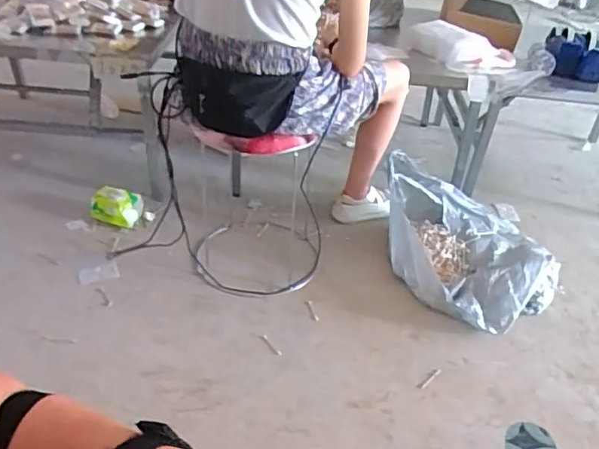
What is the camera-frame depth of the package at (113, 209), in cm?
164.9
